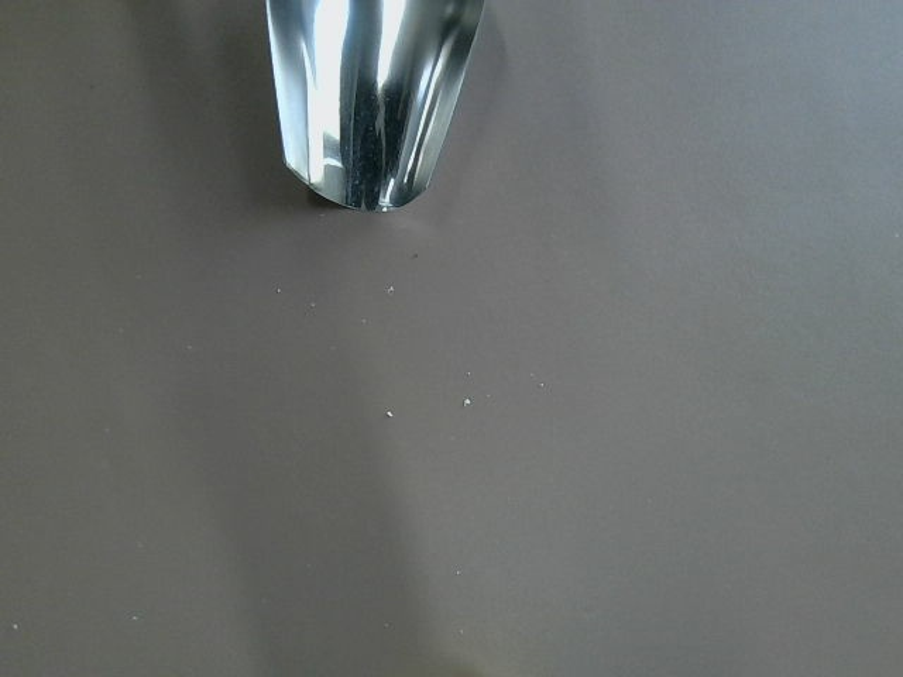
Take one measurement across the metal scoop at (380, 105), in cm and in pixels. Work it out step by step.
Physical span ≈ 8.1 cm
Edges: (277, 105), (456, 105)
Apparent span = 456 − 277 = 179 px
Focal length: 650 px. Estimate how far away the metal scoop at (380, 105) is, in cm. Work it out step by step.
Depth = focal length × physical span ÷ apparent span = 650 × 8.1 ÷ 179 = 29.4 cm
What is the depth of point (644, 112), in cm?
31.5
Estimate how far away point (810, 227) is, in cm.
31.4
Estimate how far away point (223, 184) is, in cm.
32.6
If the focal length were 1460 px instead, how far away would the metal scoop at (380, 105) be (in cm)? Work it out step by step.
Depth = focal length × physical span ÷ apparent span = 1460 × 8.1 ÷ 179 = 66.1 cm
